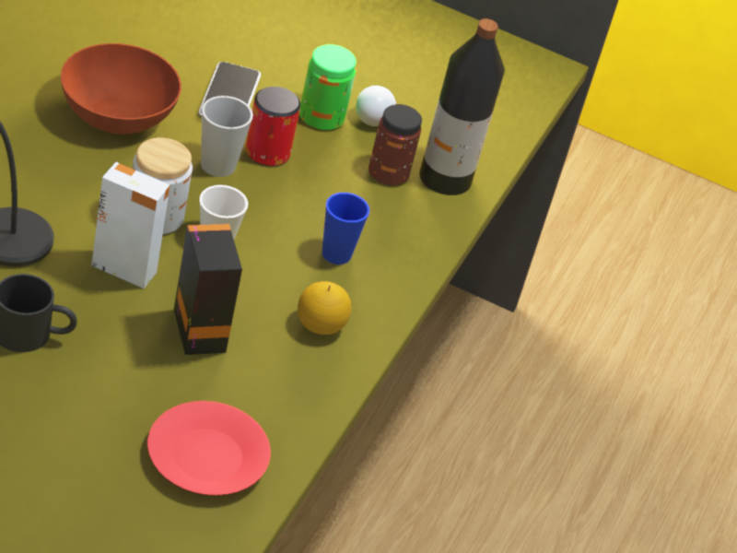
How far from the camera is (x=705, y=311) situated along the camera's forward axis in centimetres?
404.1

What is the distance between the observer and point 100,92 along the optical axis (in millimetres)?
3201

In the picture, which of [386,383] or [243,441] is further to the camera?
[386,383]

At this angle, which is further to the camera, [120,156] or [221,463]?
[120,156]

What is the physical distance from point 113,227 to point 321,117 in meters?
0.509

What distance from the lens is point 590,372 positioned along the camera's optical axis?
384.8 centimetres

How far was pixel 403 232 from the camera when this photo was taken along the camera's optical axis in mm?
3102

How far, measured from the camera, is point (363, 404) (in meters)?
2.823

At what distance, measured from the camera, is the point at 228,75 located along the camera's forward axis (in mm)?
3293

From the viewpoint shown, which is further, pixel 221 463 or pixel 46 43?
pixel 46 43

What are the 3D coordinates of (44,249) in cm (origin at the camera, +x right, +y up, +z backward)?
(-47.7, 4.0, -290.1)

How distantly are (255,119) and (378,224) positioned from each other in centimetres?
25.4

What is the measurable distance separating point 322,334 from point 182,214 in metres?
0.301

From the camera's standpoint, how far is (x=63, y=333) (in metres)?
2.780

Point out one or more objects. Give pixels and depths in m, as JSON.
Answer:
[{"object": "bottle", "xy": [463, 113], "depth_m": 3.073}]

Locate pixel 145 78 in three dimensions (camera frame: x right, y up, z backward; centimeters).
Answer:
(-36.4, 32.2, -321.4)

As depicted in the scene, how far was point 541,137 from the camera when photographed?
3.344 m

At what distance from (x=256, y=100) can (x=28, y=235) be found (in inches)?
17.06
